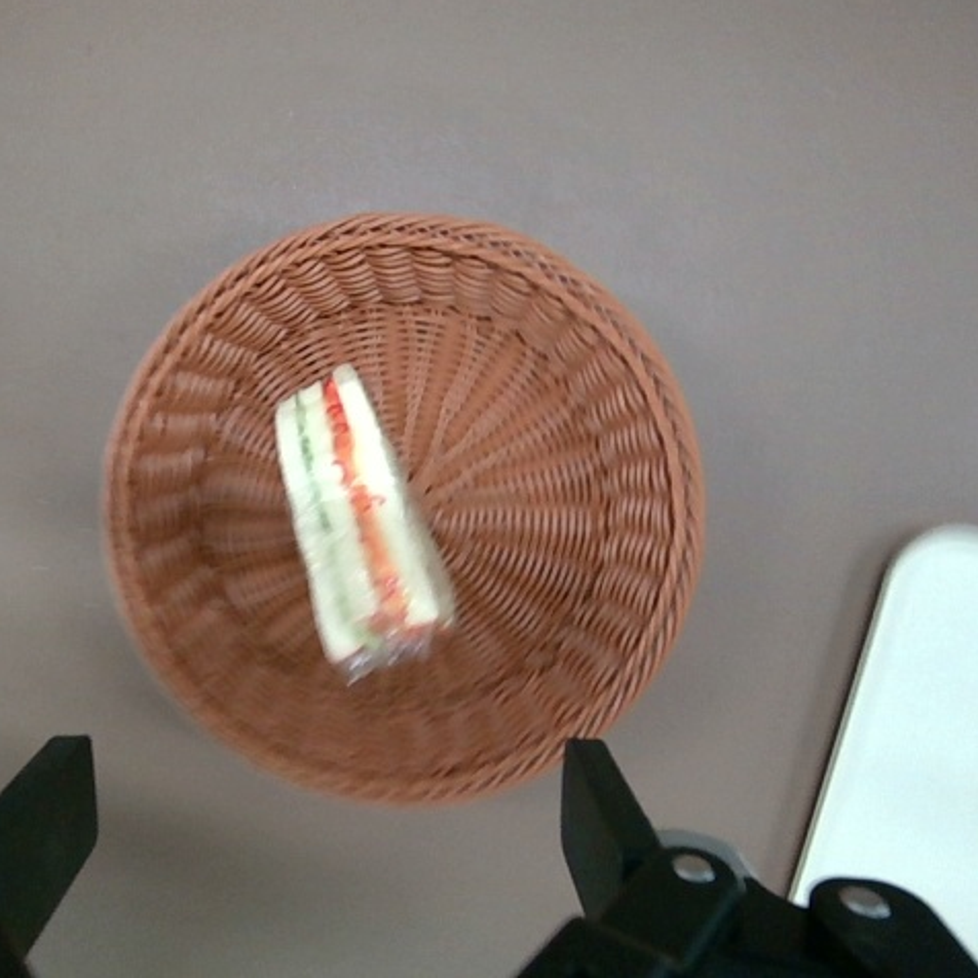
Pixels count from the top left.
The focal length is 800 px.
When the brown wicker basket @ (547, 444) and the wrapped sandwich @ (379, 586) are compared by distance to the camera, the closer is the wrapped sandwich.
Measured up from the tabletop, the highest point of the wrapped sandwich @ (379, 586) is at 13.1 cm.
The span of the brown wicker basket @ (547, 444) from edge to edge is 28.6 cm.
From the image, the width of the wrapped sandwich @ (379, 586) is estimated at 5.2 cm.
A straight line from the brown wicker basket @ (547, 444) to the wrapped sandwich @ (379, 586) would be 14.4 cm long.
